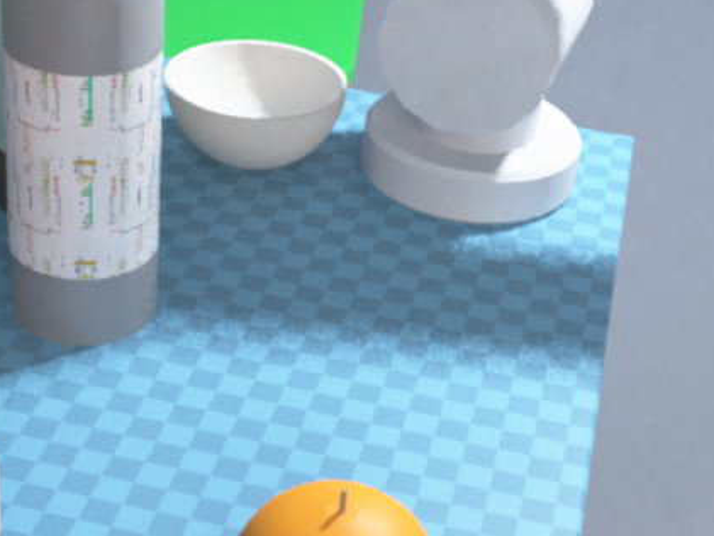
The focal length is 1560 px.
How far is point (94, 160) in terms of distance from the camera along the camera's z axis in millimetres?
732

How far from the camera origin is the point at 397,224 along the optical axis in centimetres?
91.9

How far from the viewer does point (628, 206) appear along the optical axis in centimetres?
261.6

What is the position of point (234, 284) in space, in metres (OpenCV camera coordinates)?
(-0.067, 0.009, 0.849)

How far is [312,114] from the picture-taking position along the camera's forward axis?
92.0cm

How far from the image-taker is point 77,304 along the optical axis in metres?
0.77

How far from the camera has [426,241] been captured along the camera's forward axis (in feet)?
2.97

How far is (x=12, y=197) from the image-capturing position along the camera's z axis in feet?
2.50

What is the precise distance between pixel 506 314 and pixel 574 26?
18.5 cm

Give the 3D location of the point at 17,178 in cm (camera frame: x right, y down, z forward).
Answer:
(-16.4, -4.3, 75.0)

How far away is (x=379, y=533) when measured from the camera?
576 millimetres

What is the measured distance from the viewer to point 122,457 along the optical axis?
0.71 m

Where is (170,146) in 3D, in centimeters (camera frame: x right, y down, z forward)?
(-11.7, -7.6, 97.7)
